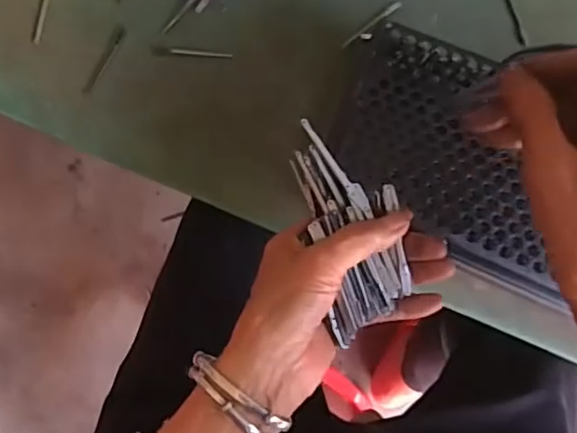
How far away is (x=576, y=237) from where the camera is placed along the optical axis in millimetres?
292

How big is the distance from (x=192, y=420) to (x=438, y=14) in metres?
0.398

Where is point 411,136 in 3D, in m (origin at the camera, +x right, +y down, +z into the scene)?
(0.085, -0.057, 0.410)

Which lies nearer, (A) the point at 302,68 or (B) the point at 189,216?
(A) the point at 302,68

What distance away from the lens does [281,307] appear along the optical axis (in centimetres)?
32.3

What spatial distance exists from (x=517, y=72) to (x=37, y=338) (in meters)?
0.883

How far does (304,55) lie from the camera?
1.587ft

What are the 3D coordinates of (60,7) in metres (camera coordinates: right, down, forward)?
(-0.197, -0.181, 0.457)

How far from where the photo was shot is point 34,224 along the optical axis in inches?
39.56

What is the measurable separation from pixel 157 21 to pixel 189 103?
78 millimetres

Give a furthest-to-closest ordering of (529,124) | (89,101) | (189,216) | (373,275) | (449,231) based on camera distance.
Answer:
(189,216) > (89,101) > (449,231) > (373,275) > (529,124)

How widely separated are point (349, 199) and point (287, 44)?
0.617 ft

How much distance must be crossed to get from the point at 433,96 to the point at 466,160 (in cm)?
5.1

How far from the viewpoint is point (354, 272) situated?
14.07 inches

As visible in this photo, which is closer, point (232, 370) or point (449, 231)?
point (232, 370)

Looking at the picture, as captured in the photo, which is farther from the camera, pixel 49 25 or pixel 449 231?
pixel 49 25

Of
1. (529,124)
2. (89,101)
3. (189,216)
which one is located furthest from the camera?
(189,216)

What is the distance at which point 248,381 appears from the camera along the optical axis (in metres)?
0.316

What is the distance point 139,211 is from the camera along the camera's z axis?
40.10 inches

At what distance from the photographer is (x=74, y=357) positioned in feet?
3.149

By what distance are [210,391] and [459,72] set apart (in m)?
0.275

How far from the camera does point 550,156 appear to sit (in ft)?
0.976

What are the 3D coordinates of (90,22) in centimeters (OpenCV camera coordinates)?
(-17.0, -16.6, 45.7)
